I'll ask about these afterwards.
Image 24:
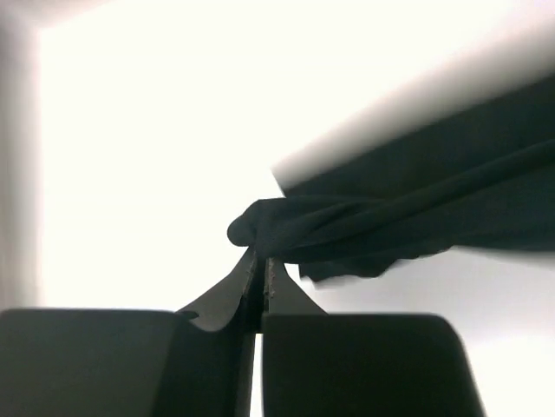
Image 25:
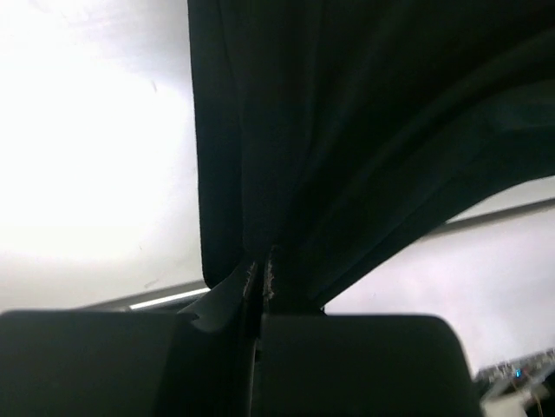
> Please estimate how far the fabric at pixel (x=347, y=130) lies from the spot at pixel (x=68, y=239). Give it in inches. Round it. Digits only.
9
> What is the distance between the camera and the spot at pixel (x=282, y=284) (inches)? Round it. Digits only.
4
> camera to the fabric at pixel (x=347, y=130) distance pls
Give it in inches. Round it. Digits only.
10
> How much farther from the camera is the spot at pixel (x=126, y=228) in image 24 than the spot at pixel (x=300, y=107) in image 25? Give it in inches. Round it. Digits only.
5
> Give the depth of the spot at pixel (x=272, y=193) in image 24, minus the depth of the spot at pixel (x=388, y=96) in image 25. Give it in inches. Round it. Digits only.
3
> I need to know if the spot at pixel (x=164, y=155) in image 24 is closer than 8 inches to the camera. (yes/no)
no
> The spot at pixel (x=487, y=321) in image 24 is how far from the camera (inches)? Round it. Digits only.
11
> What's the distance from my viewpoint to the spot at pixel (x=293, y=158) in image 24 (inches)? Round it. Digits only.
13
